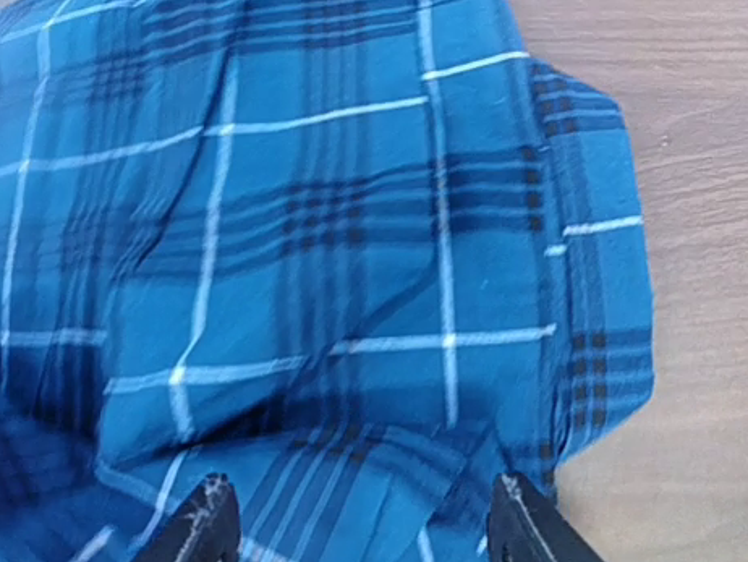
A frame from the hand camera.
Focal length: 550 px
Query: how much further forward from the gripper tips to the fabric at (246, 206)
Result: Around 14.8 centimeters
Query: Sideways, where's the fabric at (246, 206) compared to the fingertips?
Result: 4.8 centimeters left
